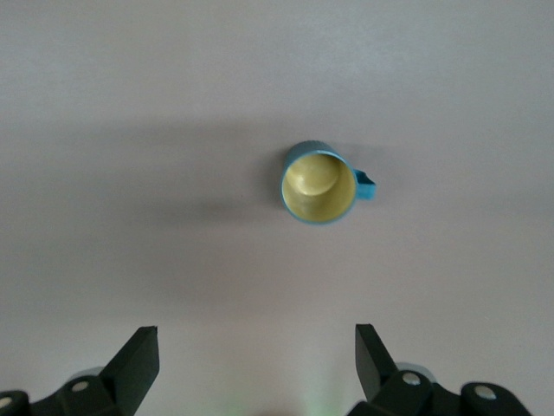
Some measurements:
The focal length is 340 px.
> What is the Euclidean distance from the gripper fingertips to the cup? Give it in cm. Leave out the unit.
30.5
